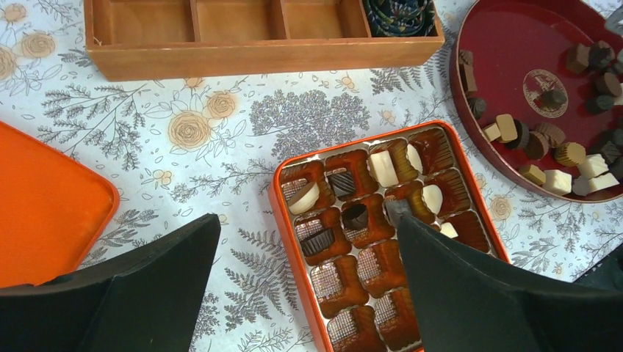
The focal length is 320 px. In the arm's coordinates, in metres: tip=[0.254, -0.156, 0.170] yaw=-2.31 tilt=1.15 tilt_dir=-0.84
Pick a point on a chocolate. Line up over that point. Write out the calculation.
Chocolate: pixel (355, 214)
Spot straight below the gripper: (274, 243)
Error right in the picture ≈ 0.073 m
Error up in the picture ≈ 0.026 m
Picture right, in the arm's axes = (cos(yaw), sin(yaw)) = (cos(-2.31), sin(-2.31)) = (-0.674, -0.739)
Picture up, in the arm's axes = (-sin(yaw), cos(yaw)) = (0.739, -0.674)
Move = error right * picture right + error up * picture up = 0.073 * (-0.674, -0.739) + 0.026 * (0.739, -0.674) = (-0.030, -0.071) m
Goal = tip + move = (0.254, -0.156) + (-0.030, -0.071) = (0.224, -0.227) m
Length of the move = sqrt((-0.030)^2 + (-0.071)^2) = 0.077 m
Lined up to begin with (within 0.02 m)? 0.077 >= 0.02, so no
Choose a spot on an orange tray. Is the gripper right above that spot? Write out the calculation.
Orange tray: pixel (59, 203)
Spot straight below the gripper: (274, 243)
Error right in the picture ≈ -0.185 m
Error up in the picture ≈ 0.029 m
Picture right, in the arm's axes = (cos(yaw), sin(yaw)) = (cos(-2.31), sin(-2.31)) = (-0.674, -0.739)
Picture up, in the arm's axes = (-sin(yaw), cos(yaw)) = (0.739, -0.674)
Move = error right * picture right + error up * picture up = -0.185 * (-0.674, -0.739) + 0.029 * (0.739, -0.674) = (0.146, 0.117) m
Goal = tip + move = (0.254, -0.156) + (0.146, 0.117) = (0.400, -0.039) m
Length of the move = sqrt(0.146^2 + 0.117^2) = 0.187 m
Lined up (within 0.02 m)? 0.187 >= 0.02, so no
